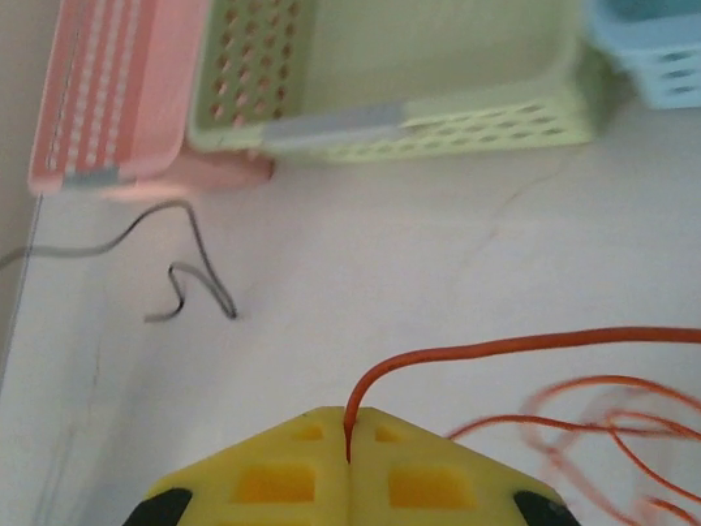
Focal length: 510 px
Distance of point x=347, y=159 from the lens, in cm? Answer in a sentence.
Point x=347, y=159 sits 31.0 cm from the camera.

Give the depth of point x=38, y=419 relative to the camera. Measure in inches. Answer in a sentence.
The z-distance from the camera to point x=38, y=419 is 20.2 in.

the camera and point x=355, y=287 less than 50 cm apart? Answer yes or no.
Yes

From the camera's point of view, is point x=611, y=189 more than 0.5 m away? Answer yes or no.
No

